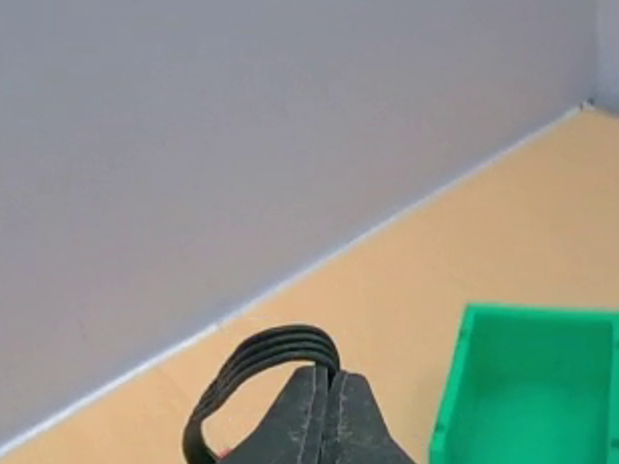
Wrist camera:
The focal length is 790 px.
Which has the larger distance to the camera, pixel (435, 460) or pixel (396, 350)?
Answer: It would be pixel (396, 350).
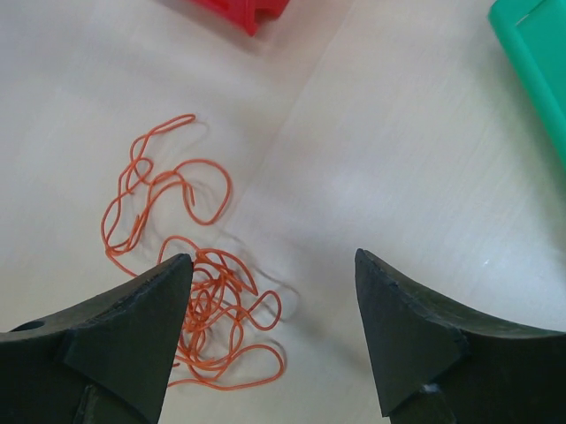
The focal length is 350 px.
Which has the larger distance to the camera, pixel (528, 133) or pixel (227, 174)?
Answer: It would be pixel (227, 174).
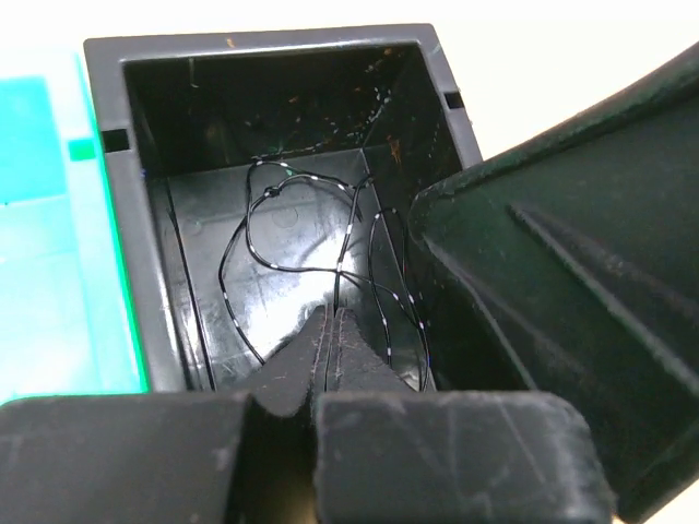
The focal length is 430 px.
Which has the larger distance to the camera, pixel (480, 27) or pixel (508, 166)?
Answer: It would be pixel (480, 27).
